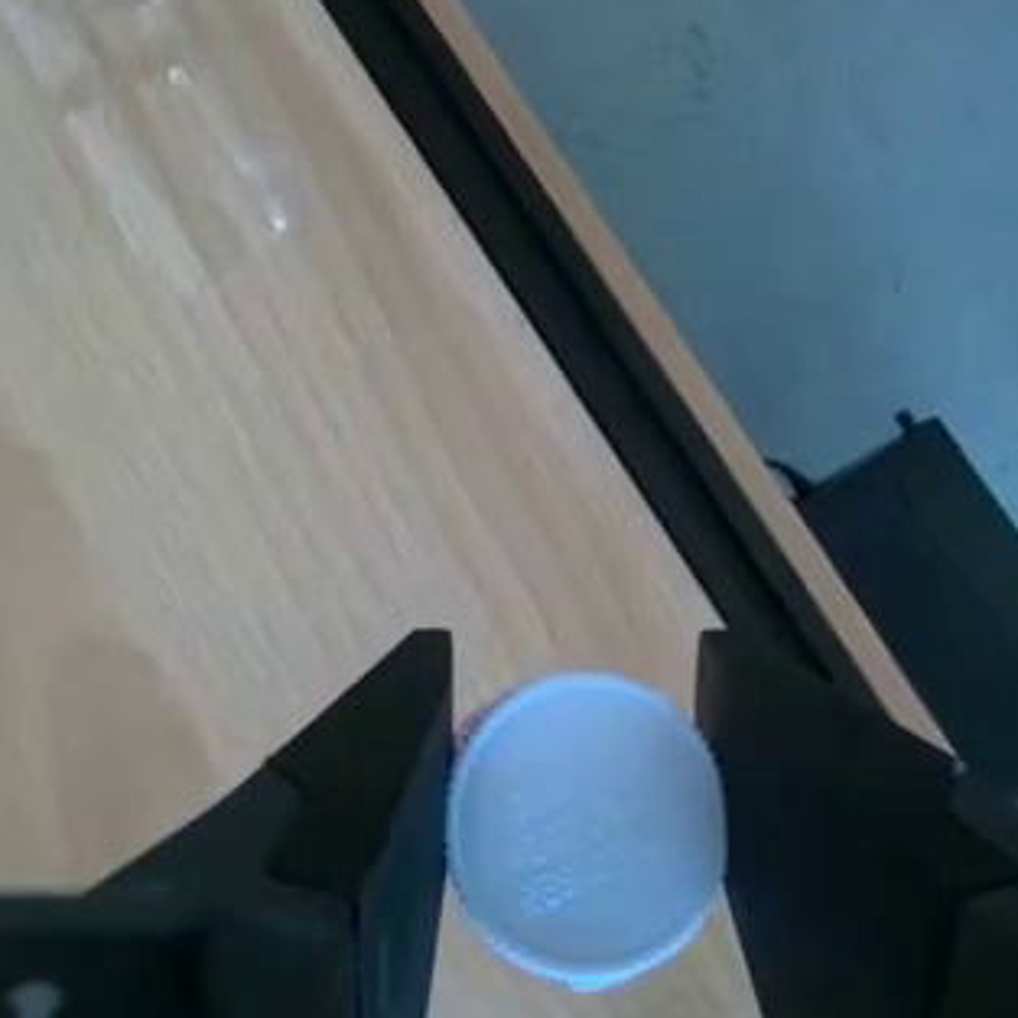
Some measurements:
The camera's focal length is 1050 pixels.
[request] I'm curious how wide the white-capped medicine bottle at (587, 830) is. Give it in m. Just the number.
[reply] 0.024
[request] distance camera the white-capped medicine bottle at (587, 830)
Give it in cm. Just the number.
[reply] 8.9
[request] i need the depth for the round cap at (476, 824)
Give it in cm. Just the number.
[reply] 8.8
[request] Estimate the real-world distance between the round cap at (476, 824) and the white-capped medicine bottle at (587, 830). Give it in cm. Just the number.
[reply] 0.9
